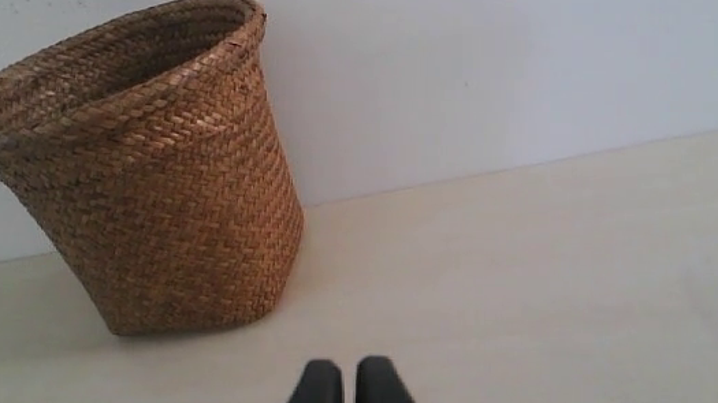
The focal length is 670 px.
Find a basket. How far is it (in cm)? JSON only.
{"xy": [129, 134], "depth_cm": 46.5}
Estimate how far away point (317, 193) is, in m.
0.767
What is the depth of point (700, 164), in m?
0.632
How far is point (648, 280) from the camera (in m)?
0.515
